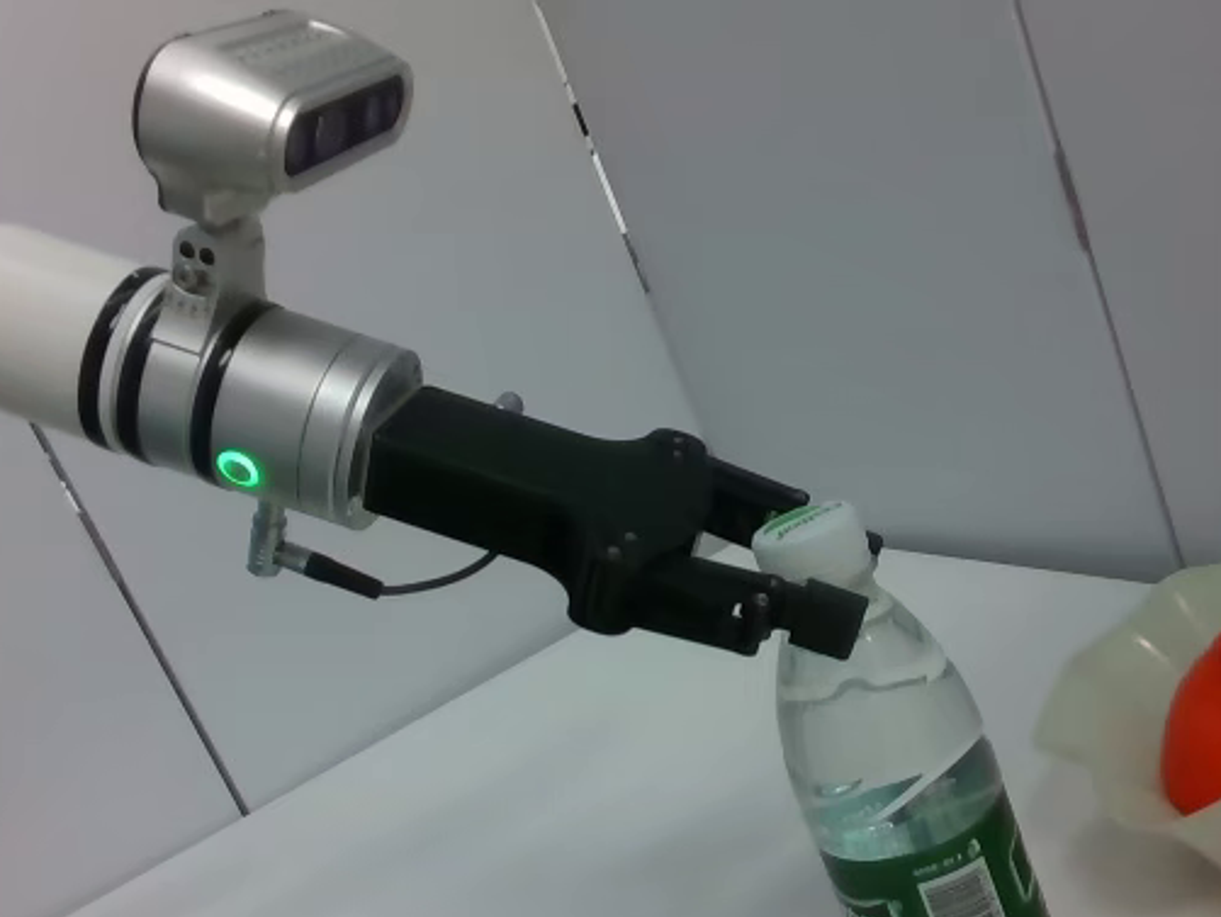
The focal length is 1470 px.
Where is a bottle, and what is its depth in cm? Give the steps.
Pixel: (893, 767)
Endpoints: (809, 823), (994, 756)
Span in pixels = sqrt((994 - 809)^2 + (823 - 756)^2) = 197 px
True span ≈ 5.6 cm
Depth = focal length * true span / span in pixels = 1470 * 5.6 / 197 = 41.8 cm
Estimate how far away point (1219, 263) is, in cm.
62.4
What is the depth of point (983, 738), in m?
0.427
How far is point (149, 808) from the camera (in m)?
0.886
